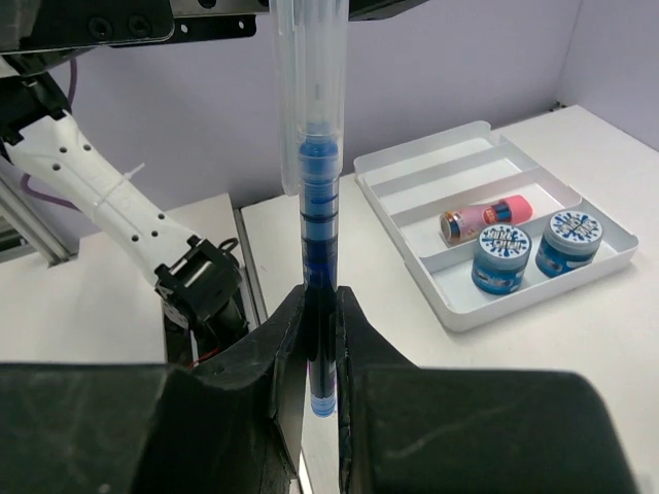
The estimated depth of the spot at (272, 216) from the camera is 694 mm.
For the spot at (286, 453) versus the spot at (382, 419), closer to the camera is the spot at (382, 419).
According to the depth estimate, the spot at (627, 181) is 636 mm from the camera.
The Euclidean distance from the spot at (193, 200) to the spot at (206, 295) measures 347 mm.
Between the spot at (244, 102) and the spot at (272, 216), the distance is 190 mm.
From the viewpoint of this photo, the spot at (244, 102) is 642 mm away.
